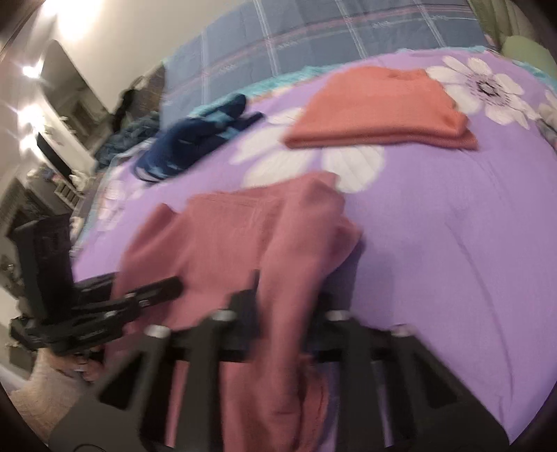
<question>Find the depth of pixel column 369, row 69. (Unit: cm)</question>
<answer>Estimated at 28.5 cm.</answer>
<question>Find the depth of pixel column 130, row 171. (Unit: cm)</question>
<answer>Estimated at 62.2 cm.</answer>
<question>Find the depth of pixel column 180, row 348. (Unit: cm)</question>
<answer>Estimated at 6.3 cm.</answer>
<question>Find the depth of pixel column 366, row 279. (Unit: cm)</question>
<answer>Estimated at 10.1 cm.</answer>
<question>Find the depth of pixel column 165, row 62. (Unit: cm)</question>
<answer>Estimated at 79.3 cm.</answer>
